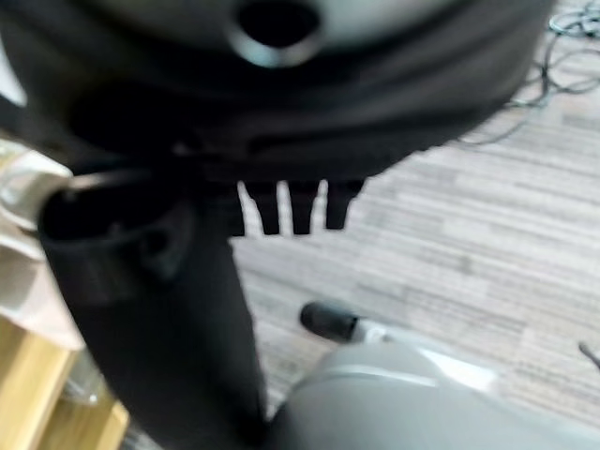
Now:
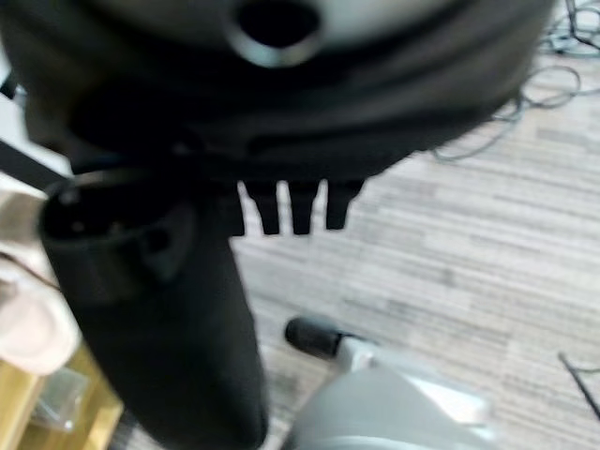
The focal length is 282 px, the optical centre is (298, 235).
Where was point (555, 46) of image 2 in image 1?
[585, 29]
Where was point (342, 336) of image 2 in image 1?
[357, 320]
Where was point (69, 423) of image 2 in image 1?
[93, 397]
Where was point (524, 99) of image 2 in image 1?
[551, 84]
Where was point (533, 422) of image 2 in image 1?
[545, 408]
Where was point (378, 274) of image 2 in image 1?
[394, 260]
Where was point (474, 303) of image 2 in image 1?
[491, 291]
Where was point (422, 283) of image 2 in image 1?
[438, 270]
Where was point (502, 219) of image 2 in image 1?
[522, 208]
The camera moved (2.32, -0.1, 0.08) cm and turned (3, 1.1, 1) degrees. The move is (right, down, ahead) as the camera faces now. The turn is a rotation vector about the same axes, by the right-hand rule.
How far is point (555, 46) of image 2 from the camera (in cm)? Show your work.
Same point in image 1: (585, 29)
Lens distortion: too large to triangulate
Depth ≈ 64.1 cm
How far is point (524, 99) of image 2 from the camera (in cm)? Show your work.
Same point in image 1: (551, 84)
Lens distortion: small
Without the rotation = (551, 84) rotated by (-3, -1.1, -1) degrees = (533, 101)
Disparity in x = 533 - 524 = 9 px, too small to triangulate
Depth ≈ 62.4 cm
